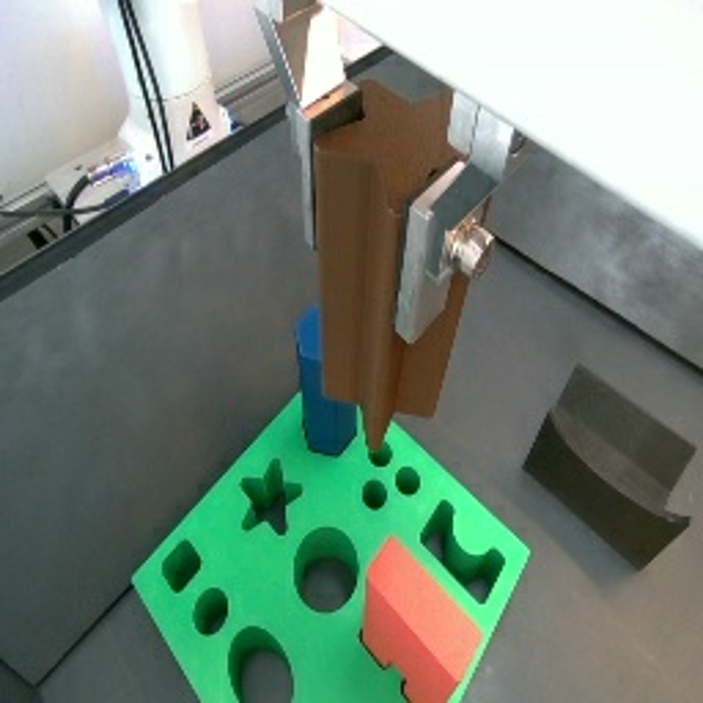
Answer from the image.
What's the depth to pixel <509, 547>, in meters?
Approximately 0.352 m.
Length of the straight line joining pixel <330, 61> and pixel <421, 676>, in meters?
I'd say 0.250 m.
how far away is pixel <248, 358> from the camera in this shot
I need it in meters.
I'd say 0.446 m.
What's the z-distance of pixel <402, 435> from the camera, in meters?
Estimated at 0.406 m.
Work out how far pixel <605, 210> is from the camera's viewpoint. I need it in meters.
0.552 m, roughly.
For this image, determine the depth of pixel <421, 676>. I need it in meters.
Close to 0.255 m.
What's the depth to pixel <330, 61>, in meters?
I'd estimate 0.132 m.
If I'm looking through this camera, how far away is pixel <297, 339>, in meters?
Its depth is about 0.330 m.
